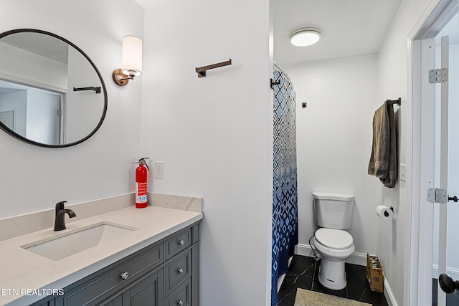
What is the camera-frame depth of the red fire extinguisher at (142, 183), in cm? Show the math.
Opposite edges: (141, 158), (141, 208)
Physical size across the view ≈ 36.2 cm
Apparent size = 208 − 158 = 50 px
Focal length ≈ 230 px
Depth = focal length × physical size ÷ apparent size = 230 × 36.2 ÷ 50 = 166.5 cm
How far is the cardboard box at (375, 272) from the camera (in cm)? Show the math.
Opposite edges: (374, 255), (375, 291)
Physical size across the view ≈ 34.0 cm
Apparent size = √((375 − 374)² + (291 − 255)²) = 36 px
Depth = focal length × physical size ÷ apparent size = 230 × 34.0 ÷ 36 = 217.2 cm
